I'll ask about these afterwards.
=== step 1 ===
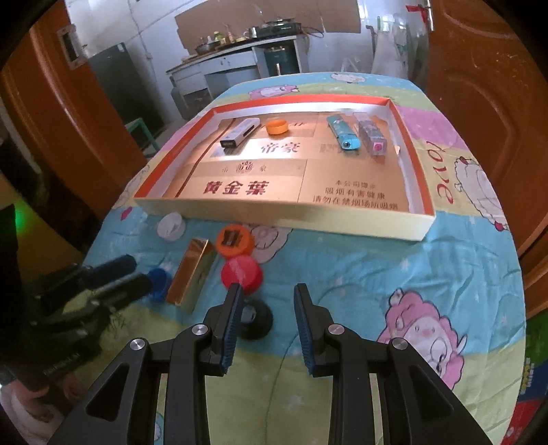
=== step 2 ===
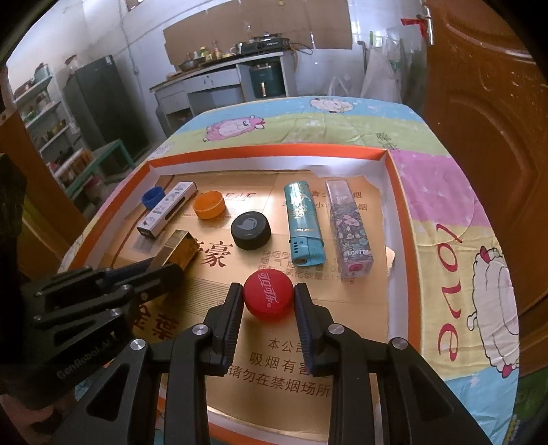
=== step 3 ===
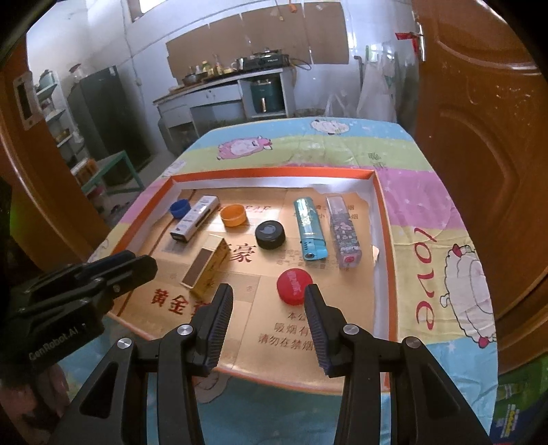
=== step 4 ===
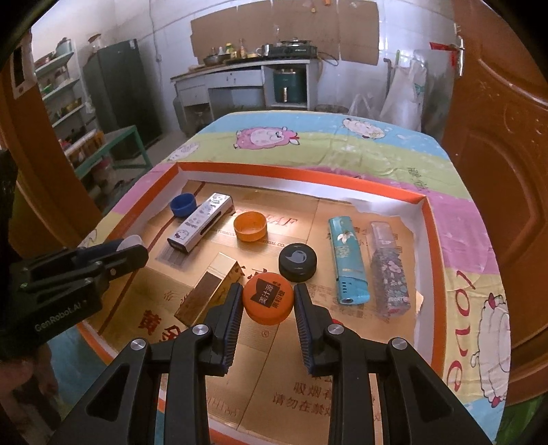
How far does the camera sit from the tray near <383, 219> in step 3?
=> About 17.9 cm
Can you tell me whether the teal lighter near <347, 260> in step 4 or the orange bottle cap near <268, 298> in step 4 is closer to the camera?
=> The orange bottle cap
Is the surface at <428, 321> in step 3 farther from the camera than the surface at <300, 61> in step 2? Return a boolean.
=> False
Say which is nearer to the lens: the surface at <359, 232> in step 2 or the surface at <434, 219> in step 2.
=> The surface at <359, 232> in step 2
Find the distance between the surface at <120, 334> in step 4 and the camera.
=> About 13.7 cm
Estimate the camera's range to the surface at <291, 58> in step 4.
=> About 103.5 cm
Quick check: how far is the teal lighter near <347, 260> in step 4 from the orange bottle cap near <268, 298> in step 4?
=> About 7.3 cm
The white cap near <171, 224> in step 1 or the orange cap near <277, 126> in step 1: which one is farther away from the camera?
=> The orange cap
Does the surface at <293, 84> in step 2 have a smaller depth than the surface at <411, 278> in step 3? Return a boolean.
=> False
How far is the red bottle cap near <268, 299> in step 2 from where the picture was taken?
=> About 11.2 cm
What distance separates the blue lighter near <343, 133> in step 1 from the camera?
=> About 21.3 cm
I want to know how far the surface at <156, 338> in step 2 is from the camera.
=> About 12.5 cm
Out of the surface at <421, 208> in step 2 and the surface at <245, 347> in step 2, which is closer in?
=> The surface at <245, 347> in step 2
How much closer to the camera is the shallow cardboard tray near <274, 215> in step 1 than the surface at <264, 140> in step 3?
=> 25.0 cm
